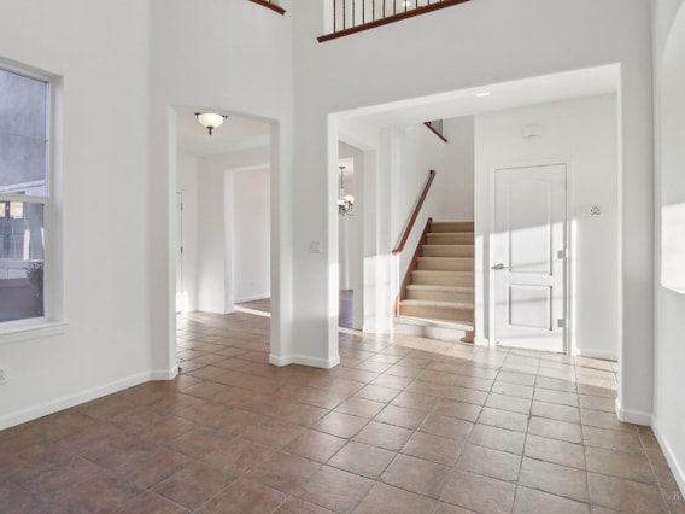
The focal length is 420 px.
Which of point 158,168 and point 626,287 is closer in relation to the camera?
point 626,287

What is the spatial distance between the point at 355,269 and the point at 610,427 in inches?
140

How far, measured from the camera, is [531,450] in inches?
100

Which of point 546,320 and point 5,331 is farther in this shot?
point 546,320

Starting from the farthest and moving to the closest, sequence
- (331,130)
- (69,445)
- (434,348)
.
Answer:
1. (434,348)
2. (331,130)
3. (69,445)

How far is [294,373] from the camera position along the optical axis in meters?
3.96

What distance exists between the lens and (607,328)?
4521 millimetres

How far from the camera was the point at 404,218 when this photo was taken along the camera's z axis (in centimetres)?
618

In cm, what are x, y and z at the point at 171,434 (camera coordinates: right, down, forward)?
(-109, 113, 267)

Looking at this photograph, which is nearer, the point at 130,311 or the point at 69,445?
the point at 69,445

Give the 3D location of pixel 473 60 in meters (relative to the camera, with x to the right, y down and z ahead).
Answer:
(1.04, -1.57, 3.42)

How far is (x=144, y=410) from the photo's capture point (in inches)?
119

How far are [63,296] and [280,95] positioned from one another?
262cm

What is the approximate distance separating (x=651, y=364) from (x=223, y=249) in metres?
5.86

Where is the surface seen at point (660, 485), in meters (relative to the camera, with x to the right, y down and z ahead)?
(1.60, 1.15, 2.19)

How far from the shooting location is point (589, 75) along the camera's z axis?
3.35 meters

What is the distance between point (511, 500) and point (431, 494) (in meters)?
0.38

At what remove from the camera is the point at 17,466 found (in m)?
2.27

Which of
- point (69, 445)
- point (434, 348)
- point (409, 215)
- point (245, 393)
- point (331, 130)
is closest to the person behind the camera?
point (69, 445)

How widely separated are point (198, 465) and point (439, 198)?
21.7 ft

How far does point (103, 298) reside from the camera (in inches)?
131

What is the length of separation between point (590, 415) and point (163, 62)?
4.40 m

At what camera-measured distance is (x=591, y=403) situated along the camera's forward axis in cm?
330
